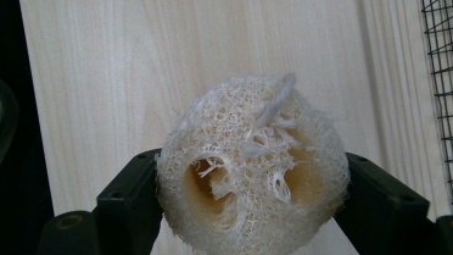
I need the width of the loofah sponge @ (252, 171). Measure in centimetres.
5.3
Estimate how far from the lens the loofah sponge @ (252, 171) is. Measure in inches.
2.7
